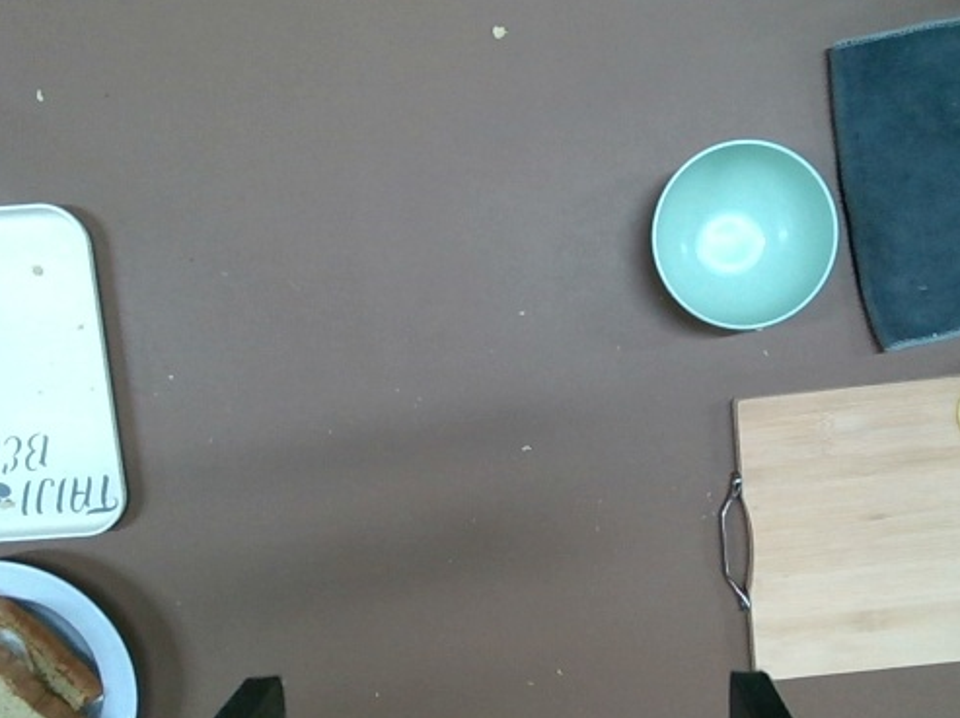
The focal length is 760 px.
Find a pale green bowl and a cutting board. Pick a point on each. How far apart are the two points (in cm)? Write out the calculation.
Pale green bowl: at (746, 228), depth ≈ 57.8 cm
Cutting board: at (894, 530), depth ≈ 60.9 cm
Difference across the image ≈ 26.9 cm
Depth difference = 60.9 - 57.8 = 3.1 cm
Distance = sqrt(difference across the image^2 + depth difference^2) = sqrt(26.9^2 + 3.1^2) = 27.1 cm
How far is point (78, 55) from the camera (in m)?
0.571
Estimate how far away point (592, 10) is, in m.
0.566
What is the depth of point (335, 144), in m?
0.579
